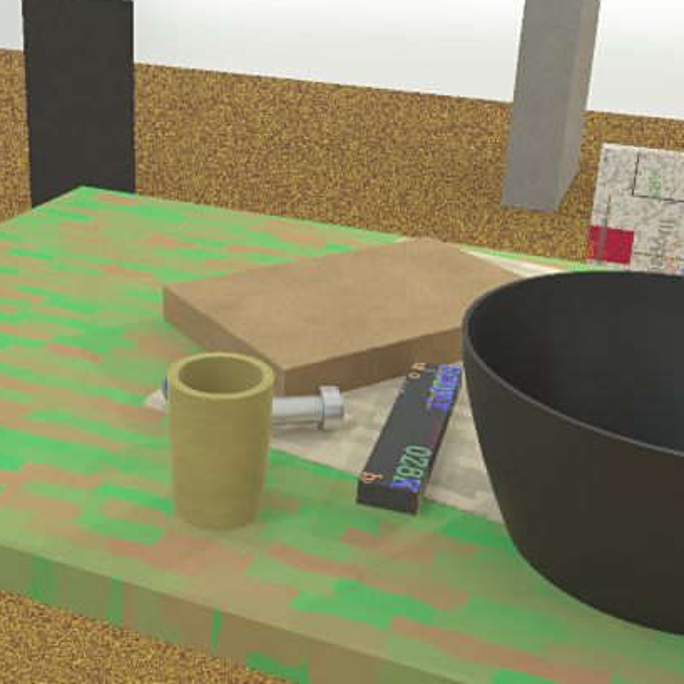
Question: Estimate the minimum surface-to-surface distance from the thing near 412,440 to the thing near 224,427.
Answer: about 4.5 centimeters

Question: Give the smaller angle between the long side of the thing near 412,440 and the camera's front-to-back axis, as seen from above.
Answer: about 13 degrees

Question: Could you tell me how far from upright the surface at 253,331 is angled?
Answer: about 90 degrees

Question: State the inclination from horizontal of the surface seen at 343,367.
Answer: about 90 degrees

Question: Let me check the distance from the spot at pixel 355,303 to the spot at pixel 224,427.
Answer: about 24.7 centimeters

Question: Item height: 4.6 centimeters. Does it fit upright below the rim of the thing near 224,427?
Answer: yes

